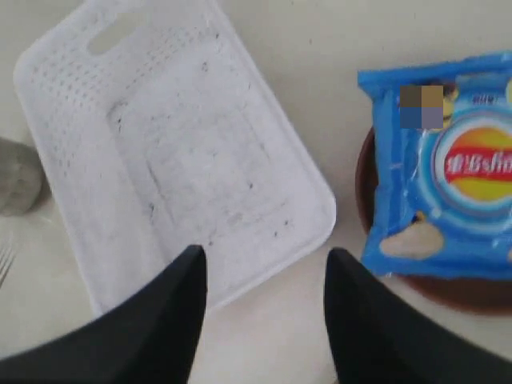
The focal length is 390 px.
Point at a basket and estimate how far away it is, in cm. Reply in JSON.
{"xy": [175, 159], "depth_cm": 32.9}
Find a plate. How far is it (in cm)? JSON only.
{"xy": [448, 292], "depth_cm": 24.5}
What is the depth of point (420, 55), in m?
0.285
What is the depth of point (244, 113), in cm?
31.9
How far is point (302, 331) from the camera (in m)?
0.276
